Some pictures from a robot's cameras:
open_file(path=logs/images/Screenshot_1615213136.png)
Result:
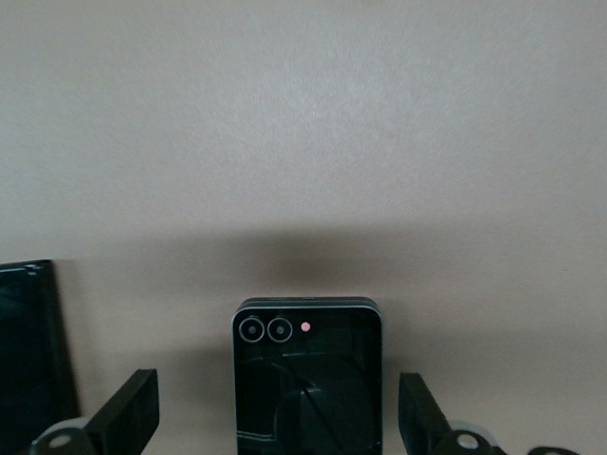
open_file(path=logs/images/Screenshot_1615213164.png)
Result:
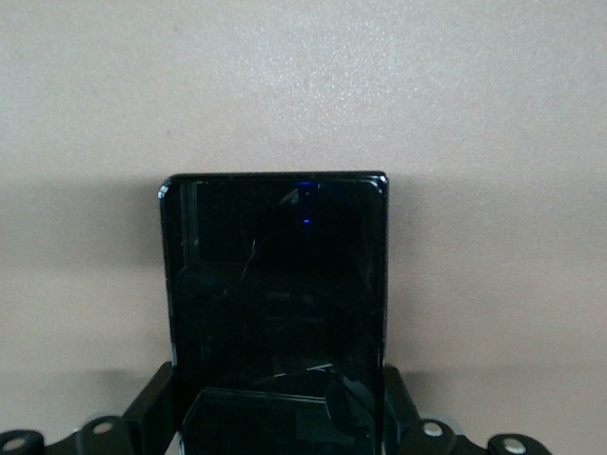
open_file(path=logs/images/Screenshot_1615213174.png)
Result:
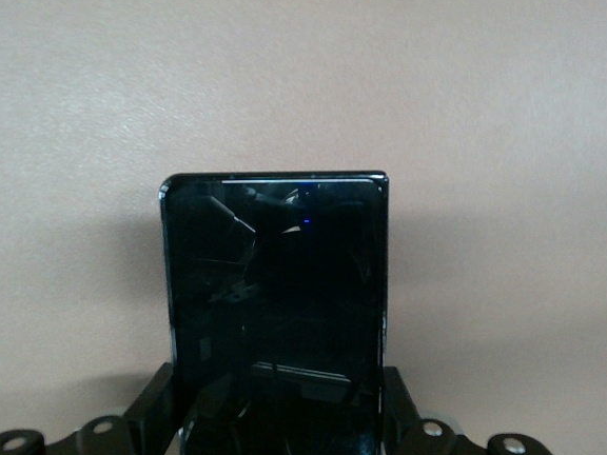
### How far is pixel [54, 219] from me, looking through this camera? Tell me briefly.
14.5 centimetres, roughly.

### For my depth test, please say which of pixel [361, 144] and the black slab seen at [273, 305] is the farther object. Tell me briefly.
My answer is pixel [361, 144].

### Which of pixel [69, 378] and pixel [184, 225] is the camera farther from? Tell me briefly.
pixel [69, 378]

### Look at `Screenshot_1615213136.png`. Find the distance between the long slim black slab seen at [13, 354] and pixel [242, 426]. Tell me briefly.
Roughly 11.7 centimetres.

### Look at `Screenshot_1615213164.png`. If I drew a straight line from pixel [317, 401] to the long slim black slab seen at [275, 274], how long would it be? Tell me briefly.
It comes to 4.4 centimetres.

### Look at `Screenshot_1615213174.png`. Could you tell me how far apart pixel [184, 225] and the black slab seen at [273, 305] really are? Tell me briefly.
It comes to 3.7 centimetres.

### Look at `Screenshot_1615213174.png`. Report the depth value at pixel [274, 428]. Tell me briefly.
Somewhere near 13.3 centimetres.

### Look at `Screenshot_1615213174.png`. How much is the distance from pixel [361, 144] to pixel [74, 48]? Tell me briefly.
My estimate is 10.9 centimetres.

